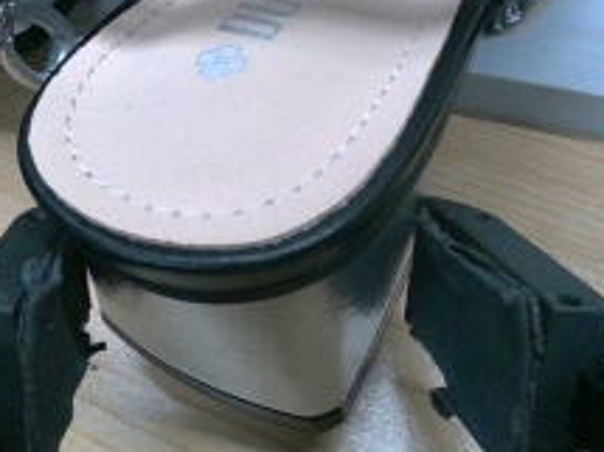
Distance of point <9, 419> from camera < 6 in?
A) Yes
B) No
A
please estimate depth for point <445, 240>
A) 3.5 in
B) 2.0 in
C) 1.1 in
A
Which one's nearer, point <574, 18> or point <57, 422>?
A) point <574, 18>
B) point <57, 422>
B
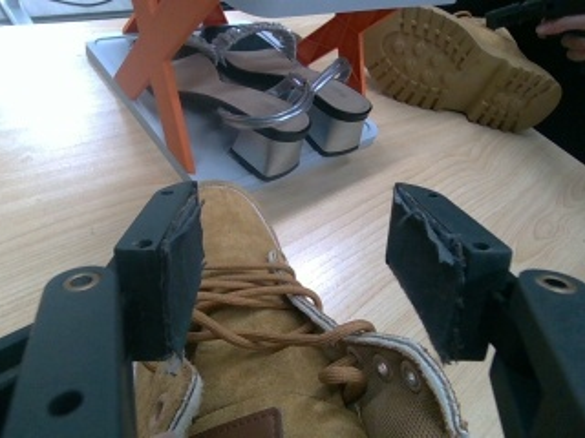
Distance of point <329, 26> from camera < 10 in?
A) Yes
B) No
B
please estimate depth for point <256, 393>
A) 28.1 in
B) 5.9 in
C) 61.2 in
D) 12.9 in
B
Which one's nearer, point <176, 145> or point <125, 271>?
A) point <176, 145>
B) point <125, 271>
B
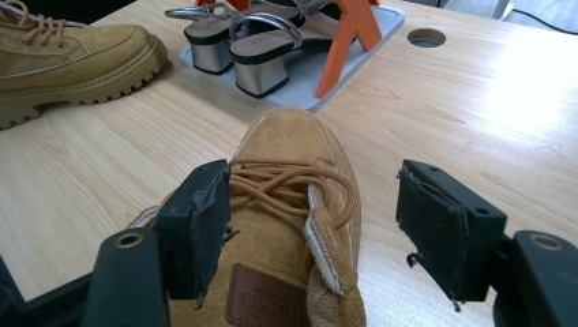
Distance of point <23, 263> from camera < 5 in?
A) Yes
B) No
B
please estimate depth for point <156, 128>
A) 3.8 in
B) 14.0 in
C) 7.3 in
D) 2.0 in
B
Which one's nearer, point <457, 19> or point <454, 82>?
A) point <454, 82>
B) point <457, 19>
A
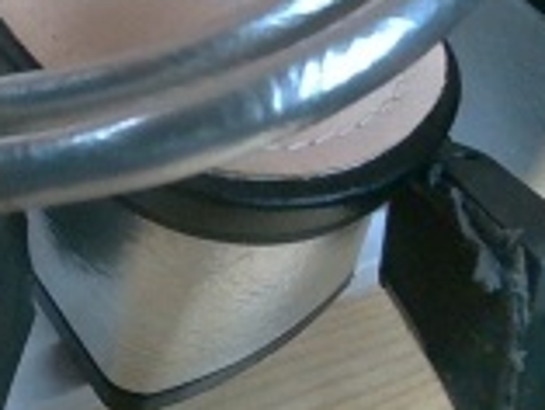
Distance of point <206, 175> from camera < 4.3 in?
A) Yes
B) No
A
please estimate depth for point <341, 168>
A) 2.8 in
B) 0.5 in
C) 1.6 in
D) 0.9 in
A
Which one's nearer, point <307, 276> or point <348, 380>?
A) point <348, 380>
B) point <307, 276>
B
